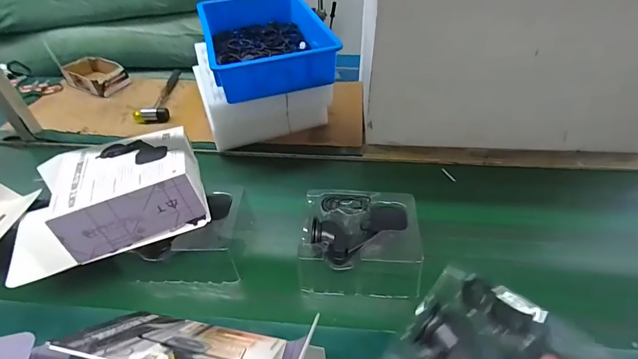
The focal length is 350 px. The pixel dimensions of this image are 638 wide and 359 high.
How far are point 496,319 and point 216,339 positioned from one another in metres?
0.32

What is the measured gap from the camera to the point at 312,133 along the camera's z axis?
2.962 feet

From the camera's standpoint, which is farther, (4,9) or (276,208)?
(4,9)

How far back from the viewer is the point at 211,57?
734 mm

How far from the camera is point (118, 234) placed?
526 millimetres

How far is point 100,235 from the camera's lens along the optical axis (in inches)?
20.40

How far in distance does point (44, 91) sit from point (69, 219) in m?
0.90

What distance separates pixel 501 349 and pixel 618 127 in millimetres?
699

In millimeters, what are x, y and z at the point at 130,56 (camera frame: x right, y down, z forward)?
(-937, -609, 1744)

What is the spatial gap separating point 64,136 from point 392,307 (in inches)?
37.32

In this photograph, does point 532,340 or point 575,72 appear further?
point 575,72

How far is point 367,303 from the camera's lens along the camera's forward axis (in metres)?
0.57

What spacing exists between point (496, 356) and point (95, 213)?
54.5cm

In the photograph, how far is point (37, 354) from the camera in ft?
1.40

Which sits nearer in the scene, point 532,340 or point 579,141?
point 532,340

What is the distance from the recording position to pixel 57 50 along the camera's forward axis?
1.81 meters

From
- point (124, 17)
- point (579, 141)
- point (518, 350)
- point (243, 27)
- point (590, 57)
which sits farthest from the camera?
point (124, 17)

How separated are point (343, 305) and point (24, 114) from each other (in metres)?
0.90

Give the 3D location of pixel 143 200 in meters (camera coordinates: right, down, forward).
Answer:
(-0.258, 0.032, 0.517)

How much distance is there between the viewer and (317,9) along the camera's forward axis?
98.67 inches

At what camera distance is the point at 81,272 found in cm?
58.3

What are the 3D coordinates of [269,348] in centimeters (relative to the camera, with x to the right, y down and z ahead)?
(-5.6, 19.0, 39.6)

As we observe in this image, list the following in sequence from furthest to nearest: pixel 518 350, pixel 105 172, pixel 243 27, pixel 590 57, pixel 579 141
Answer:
pixel 243 27 > pixel 579 141 > pixel 590 57 > pixel 105 172 > pixel 518 350
